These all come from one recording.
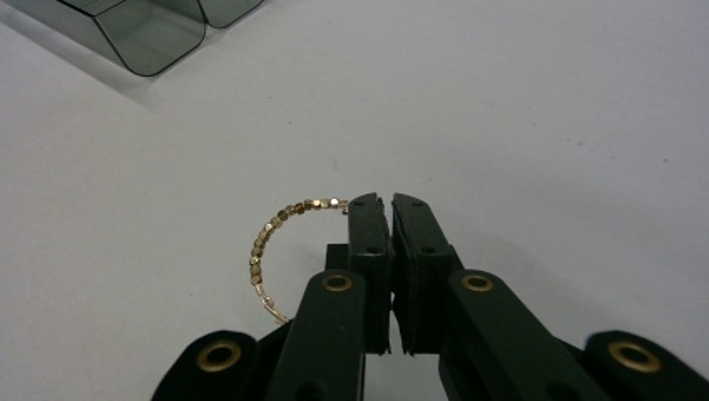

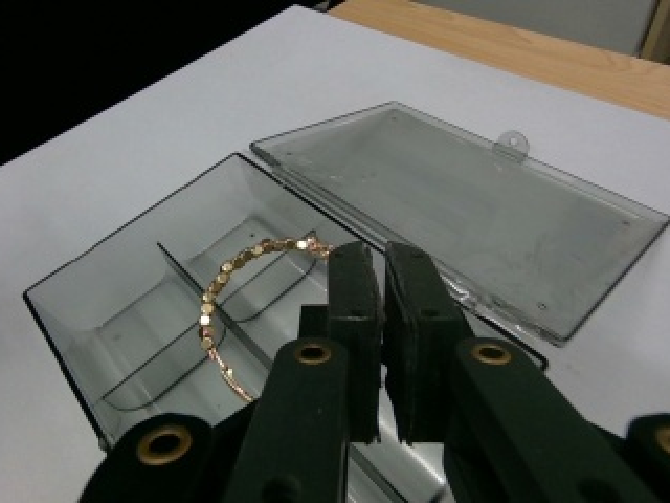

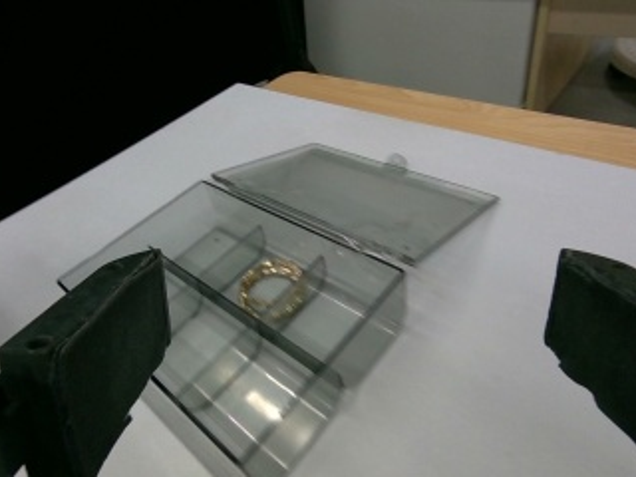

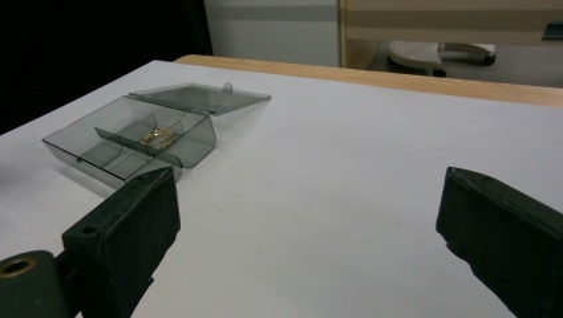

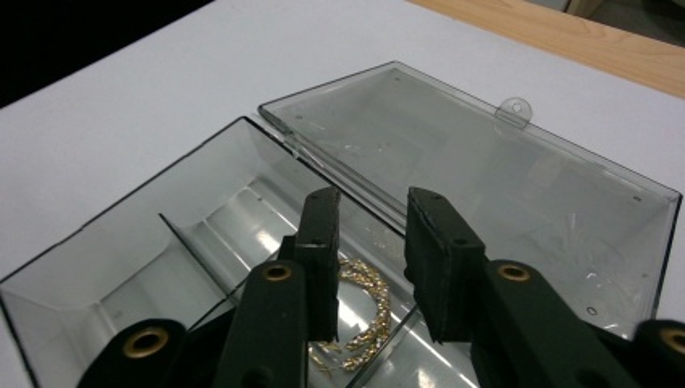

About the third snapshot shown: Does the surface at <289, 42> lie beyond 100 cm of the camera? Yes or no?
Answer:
Yes
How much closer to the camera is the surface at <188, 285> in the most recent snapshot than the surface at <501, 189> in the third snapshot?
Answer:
15.4 cm
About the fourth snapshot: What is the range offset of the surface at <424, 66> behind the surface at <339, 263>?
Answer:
143.7 cm
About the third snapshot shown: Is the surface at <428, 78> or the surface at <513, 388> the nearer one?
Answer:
The surface at <513, 388>
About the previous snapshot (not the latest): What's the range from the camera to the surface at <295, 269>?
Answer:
22.4 cm
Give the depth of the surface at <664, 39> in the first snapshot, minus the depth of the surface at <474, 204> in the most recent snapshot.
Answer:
3.3 cm
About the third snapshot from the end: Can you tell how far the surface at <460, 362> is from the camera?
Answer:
23.2 cm
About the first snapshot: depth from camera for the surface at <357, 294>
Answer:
6.8 cm
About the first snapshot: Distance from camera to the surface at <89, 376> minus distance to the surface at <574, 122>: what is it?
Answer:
-5.4 cm
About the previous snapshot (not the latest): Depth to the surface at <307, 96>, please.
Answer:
44.0 cm
